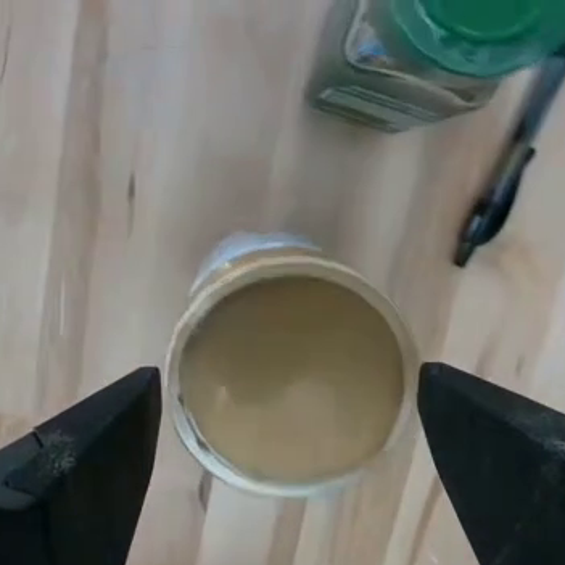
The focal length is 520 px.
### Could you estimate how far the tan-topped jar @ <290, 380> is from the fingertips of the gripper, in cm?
1.7

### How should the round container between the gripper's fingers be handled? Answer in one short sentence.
Keep it upright and grip it gently, in case it's open and full of liquid.

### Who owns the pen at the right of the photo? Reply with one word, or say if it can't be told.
Unknown

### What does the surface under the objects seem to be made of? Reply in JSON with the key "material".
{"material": "wood"}

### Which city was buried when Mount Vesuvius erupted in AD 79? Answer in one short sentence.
Pompeii was buried by the eruption, as was nearby Herculaneum.

